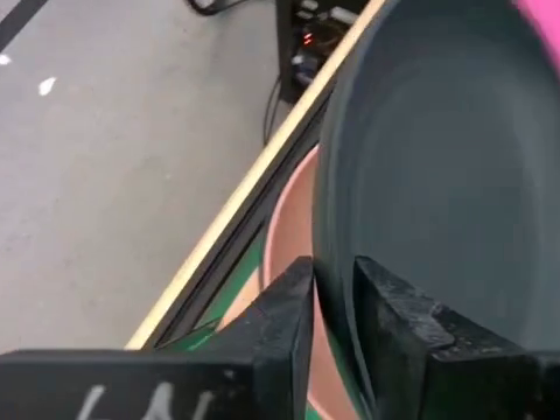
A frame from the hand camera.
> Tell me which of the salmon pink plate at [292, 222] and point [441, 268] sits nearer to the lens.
point [441, 268]
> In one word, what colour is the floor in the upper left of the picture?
Grey
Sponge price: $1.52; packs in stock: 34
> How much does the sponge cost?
The sponge costs $1.52.
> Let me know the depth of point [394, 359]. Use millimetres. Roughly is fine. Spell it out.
seventy millimetres
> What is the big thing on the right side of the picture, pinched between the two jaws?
a plate
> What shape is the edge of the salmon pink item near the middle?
Its edge is curved, like part of a circle.
